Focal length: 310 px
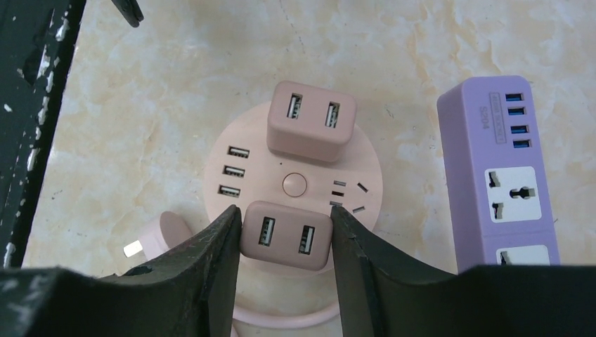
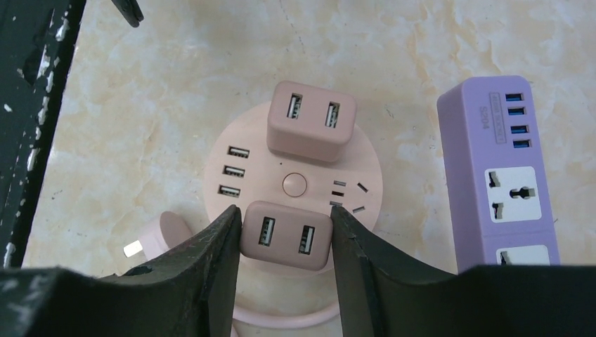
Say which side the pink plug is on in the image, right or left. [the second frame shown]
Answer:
left
